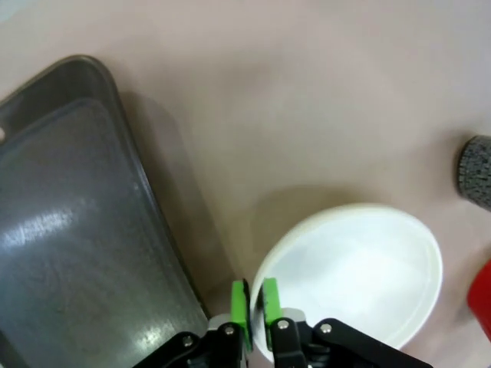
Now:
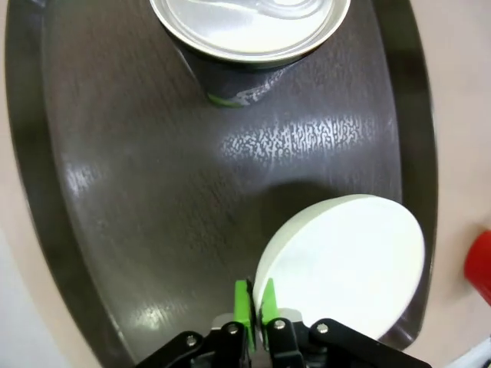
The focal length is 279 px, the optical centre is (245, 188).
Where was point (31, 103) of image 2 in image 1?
out of view
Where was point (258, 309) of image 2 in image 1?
on the gripper
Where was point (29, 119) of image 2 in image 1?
out of view
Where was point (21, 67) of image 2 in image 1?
out of view
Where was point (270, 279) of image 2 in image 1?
on the gripper
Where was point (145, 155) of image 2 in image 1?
[29, 326]
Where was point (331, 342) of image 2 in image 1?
on the gripper
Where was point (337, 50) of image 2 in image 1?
[107, 258]
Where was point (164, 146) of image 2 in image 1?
[35, 323]
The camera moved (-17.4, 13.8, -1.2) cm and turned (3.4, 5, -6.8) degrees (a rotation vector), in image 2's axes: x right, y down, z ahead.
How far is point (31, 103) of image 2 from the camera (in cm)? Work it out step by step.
Same point in image 1: out of view, so can't triangulate
Estimated depth ≈ 14.6 cm
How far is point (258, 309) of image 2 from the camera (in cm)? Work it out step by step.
Same point in image 1: it moves with the camera, so can't triangulate
Estimated depth ≈ 11.2 cm
